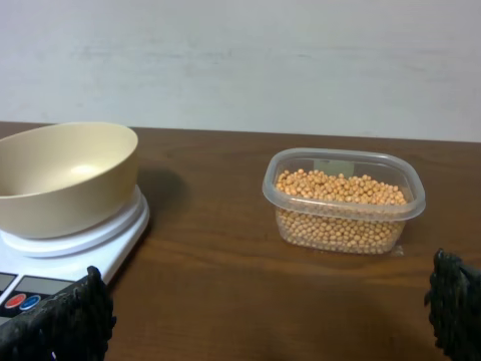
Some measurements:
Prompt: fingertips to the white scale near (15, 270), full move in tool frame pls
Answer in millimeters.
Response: Left by 231 mm / down by 132 mm / forward by 165 mm.

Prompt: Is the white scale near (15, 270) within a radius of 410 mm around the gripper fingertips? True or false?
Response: True.

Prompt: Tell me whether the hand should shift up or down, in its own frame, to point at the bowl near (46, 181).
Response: Down.

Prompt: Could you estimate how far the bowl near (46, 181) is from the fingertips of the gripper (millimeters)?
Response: 392 mm.

